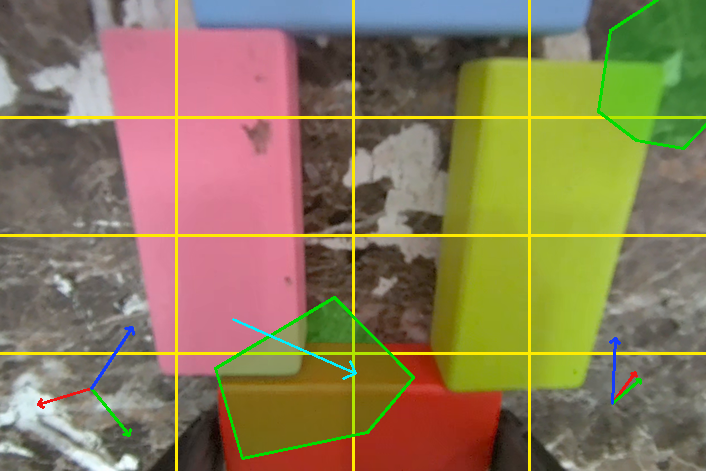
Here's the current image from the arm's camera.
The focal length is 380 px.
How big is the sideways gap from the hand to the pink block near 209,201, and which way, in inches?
For the pink block near 209,201: 1 in left.
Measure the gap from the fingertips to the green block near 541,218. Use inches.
roughly 3 in
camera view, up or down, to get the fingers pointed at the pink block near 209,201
Up, as the camera sees it.
